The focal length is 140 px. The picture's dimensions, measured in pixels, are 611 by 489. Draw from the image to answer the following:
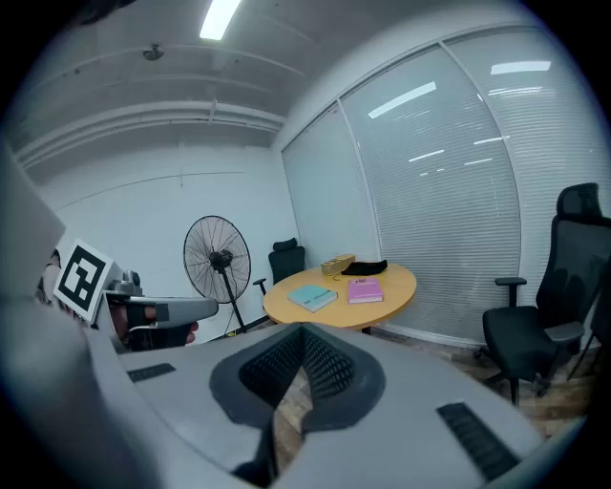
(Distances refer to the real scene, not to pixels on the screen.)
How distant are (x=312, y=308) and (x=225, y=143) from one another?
7.514 ft

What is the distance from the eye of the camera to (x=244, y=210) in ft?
5.710

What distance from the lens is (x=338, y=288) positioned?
0.805 metres

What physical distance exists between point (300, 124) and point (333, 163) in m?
0.762

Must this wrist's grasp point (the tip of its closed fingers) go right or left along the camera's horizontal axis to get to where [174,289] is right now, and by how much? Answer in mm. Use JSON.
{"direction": "left", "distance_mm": 1410}

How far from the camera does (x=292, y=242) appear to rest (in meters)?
1.945

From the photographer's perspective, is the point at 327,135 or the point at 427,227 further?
the point at 327,135

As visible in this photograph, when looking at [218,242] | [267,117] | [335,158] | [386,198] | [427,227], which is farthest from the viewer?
[267,117]

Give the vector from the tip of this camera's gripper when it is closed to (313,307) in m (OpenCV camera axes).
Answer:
(0.040, 0.205, 0.513)

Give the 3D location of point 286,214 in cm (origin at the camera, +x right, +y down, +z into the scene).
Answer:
(-27.0, -49.1, 197.5)

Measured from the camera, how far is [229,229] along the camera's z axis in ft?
3.888

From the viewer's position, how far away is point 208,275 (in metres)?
1.069

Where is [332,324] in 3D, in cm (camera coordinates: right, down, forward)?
(9.9, 27.9, 50.0)

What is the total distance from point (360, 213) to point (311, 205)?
0.629 metres

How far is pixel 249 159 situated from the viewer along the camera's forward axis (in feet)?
5.860

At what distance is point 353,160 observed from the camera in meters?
1.132

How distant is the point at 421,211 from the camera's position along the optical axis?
0.845m

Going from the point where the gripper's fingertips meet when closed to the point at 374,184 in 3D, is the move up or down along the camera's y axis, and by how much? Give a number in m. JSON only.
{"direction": "up", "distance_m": 0.583}

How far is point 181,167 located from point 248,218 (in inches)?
41.73

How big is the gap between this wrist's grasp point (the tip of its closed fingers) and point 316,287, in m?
0.729

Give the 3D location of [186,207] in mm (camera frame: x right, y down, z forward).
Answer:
(-1347, -472, 1321)

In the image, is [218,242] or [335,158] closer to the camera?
[218,242]

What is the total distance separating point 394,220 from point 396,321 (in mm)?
936

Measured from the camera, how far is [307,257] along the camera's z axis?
6.335 ft

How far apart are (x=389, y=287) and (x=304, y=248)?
131.7cm

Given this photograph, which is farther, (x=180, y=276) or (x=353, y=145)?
(x=180, y=276)

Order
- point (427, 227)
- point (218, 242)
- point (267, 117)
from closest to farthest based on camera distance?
point (427, 227)
point (218, 242)
point (267, 117)
